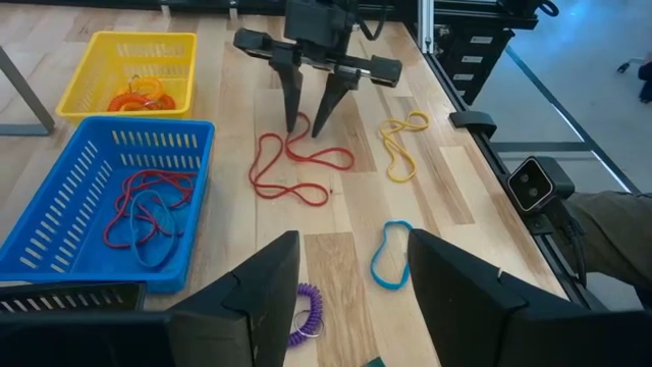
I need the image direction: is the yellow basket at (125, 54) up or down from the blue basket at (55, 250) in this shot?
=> up
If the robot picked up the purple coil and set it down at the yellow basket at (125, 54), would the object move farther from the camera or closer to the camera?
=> farther
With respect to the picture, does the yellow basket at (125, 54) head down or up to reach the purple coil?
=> down
